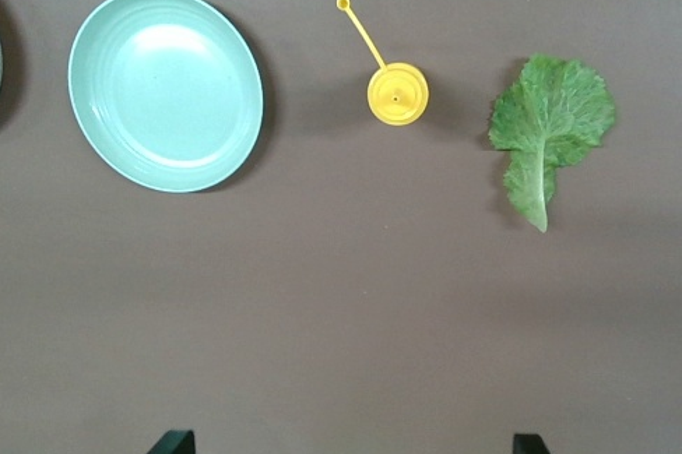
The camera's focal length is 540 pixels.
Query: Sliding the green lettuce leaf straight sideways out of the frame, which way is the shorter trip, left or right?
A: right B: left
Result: A
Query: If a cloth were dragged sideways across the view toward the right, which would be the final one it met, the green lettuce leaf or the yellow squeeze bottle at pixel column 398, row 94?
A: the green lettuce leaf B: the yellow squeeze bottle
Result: A
